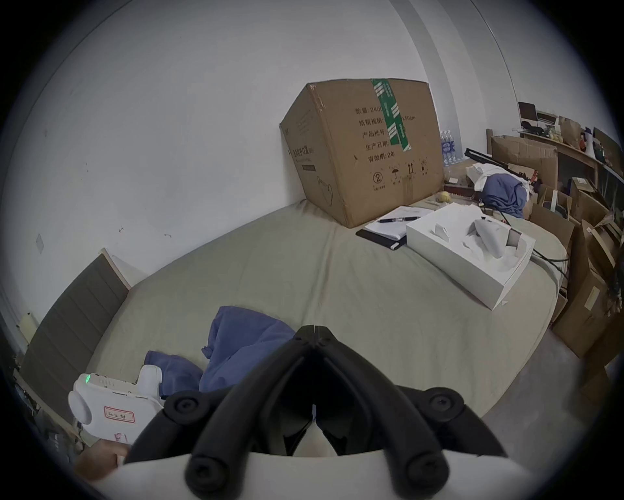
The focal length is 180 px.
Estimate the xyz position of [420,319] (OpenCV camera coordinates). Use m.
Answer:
(0.188, 0.120, 0.272)

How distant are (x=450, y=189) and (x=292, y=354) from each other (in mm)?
882

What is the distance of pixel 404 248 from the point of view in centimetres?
44.1

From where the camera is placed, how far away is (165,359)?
0.32m

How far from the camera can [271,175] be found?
3.396 feet

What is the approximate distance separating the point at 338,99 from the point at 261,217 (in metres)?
0.79

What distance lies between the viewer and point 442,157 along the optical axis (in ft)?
2.00

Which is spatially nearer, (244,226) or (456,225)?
(456,225)

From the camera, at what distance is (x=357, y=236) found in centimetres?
56.2

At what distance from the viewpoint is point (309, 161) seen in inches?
28.71

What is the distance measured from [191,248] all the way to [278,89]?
3.709ft

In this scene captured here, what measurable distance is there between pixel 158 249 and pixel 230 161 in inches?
29.80

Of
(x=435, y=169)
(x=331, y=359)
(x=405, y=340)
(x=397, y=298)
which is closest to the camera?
(x=331, y=359)

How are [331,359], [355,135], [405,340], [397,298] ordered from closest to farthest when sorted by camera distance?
[331,359] → [405,340] → [397,298] → [355,135]

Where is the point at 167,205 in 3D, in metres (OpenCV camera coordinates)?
(-0.889, -0.278, 0.892)

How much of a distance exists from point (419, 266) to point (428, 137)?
0.56m

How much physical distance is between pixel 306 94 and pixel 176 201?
94.9cm

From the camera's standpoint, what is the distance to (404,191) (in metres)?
0.62

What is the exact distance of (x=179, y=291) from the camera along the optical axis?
2.046 ft

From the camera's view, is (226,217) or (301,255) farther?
(226,217)

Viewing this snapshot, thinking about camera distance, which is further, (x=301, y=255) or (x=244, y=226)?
(x=244, y=226)

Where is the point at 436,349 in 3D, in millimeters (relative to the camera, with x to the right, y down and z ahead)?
(192, 153, 217)

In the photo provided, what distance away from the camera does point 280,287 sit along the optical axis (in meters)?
0.47
